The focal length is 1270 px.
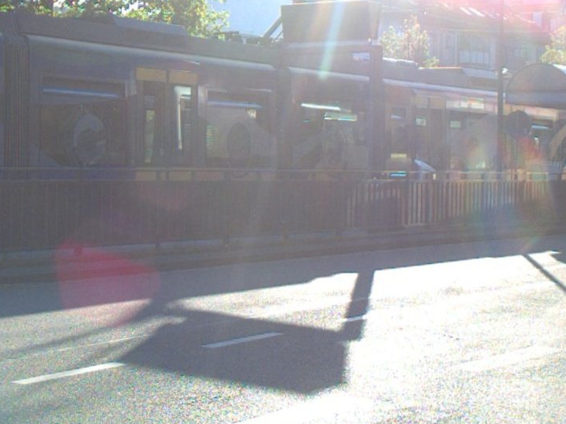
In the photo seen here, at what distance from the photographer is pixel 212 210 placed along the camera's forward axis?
1639 cm

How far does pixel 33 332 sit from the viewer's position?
1001cm

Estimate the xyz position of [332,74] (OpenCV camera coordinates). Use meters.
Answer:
(0.93, -2.48, 24.05)

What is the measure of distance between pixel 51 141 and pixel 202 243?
2.60 meters

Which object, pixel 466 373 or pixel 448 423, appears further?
pixel 466 373

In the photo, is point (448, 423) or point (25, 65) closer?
point (448, 423)

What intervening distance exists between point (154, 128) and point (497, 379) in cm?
1150

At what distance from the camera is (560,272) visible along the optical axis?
1664 centimetres

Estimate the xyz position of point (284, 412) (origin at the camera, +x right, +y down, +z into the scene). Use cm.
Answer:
(0, 109, 737)

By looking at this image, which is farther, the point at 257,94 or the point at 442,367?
the point at 257,94

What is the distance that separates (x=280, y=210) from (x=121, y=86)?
3176mm

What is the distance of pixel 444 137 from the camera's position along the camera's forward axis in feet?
91.0

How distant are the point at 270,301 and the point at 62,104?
647 centimetres

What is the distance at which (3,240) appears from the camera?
43.8 ft

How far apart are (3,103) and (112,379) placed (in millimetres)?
9363

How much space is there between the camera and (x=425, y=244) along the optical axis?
66.1 ft

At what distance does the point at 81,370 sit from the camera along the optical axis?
8.43 meters

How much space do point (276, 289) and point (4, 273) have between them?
2826 mm

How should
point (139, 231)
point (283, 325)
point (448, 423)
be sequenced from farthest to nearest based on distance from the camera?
point (139, 231), point (283, 325), point (448, 423)

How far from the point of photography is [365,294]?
13.3 metres

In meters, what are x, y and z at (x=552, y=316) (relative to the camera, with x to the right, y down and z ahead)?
(2.49, 0.92, 12.14)

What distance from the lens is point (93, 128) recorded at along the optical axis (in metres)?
18.4

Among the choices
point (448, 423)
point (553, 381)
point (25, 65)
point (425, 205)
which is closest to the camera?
point (448, 423)
